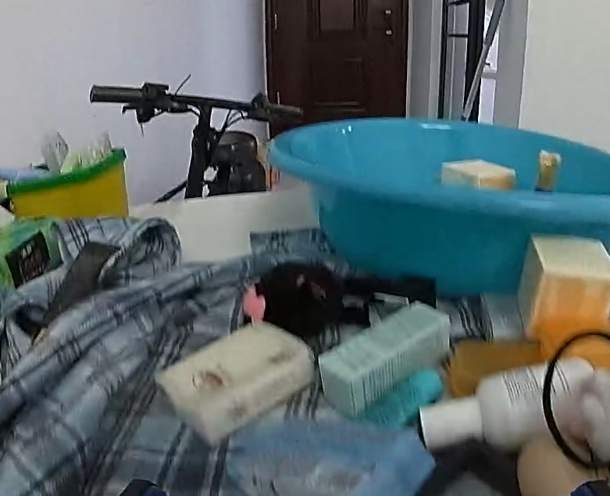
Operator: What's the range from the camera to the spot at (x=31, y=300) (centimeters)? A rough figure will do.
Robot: Its depth is about 32cm.
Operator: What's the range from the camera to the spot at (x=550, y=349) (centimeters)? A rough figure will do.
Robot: Its depth is about 23cm.
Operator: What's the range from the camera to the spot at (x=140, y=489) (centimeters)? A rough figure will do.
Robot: Its depth is about 9cm.
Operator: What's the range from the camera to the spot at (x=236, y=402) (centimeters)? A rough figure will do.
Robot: Its depth is about 24cm.
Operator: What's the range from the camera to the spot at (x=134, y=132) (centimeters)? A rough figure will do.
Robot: Its depth is about 147cm.
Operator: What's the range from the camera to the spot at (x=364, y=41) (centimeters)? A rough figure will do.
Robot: Its depth is about 390cm.
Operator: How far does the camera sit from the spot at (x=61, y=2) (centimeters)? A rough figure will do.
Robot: I'd say 94cm.
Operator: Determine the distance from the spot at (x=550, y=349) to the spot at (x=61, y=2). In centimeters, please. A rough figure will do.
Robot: Somewhere around 122cm.
